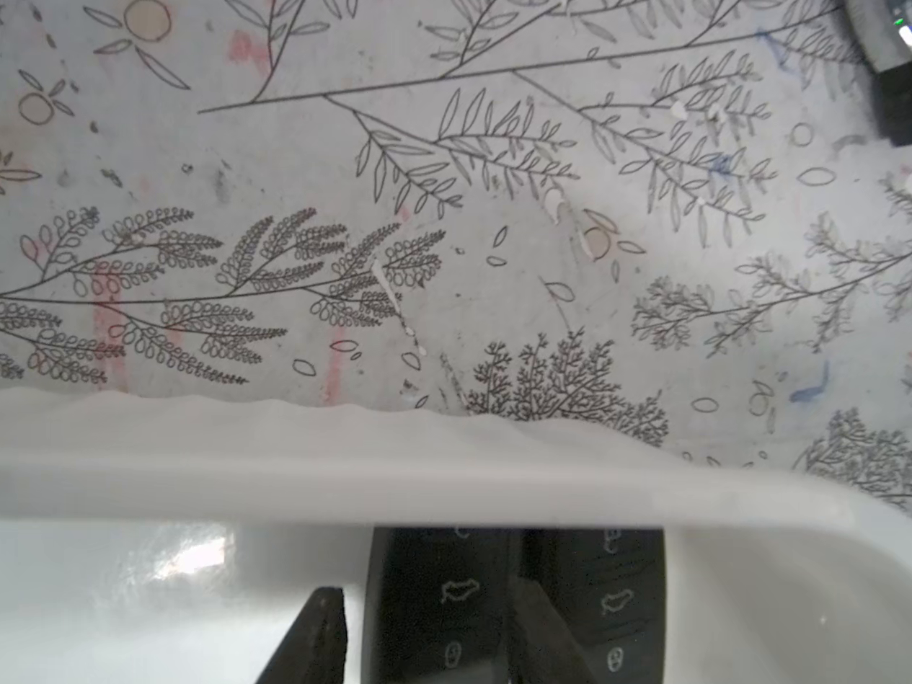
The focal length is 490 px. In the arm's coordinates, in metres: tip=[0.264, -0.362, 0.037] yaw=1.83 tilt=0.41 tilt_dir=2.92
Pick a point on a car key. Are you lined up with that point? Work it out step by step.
Car key: at (434, 636)
Where the gripper would land: (416, 597)
Gap right in the picture: about 0.004 m
Gap up in the picture: about -0.009 m
Picture right, in the arm's axes = (cos(yaw), sin(yaw)) = (cos(1.83), sin(1.83)) = (-0.256, 0.967)
Picture up, in the arm's axes = (-sin(yaw), cos(yaw)) = (-0.967, -0.256)
Move = gap right * picture right + gap up * picture up = 0.004 * (-0.256, 0.967) + (-0.009) * (-0.967, -0.256) = (0.008, 0.006) m
New position = tip + move = (0.264, -0.362) + (0.008, 0.006) = (0.272, -0.356) m
Length of the move = sqrt(0.008^2 + 0.006^2) = 0.010 m
Lined up (within 0.02 m)? 0.010 < 0.02, so yes
